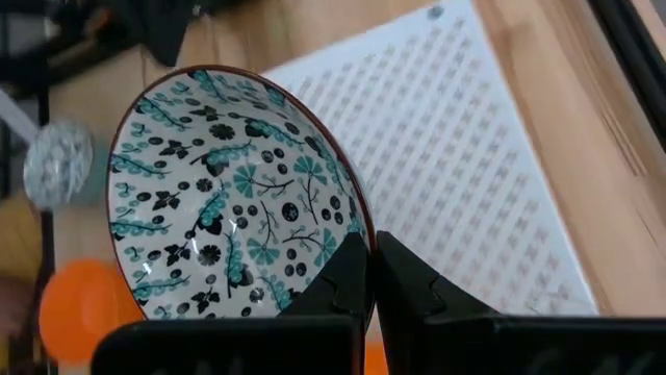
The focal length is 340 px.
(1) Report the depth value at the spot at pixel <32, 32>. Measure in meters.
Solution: 0.537m
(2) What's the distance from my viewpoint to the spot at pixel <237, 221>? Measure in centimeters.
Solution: 15.9cm
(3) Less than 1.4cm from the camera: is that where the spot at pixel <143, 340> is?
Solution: no
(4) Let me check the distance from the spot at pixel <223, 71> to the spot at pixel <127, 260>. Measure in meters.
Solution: 0.092m
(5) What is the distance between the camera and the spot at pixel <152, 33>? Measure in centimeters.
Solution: 25.0cm
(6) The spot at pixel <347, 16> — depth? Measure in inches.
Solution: 16.3in
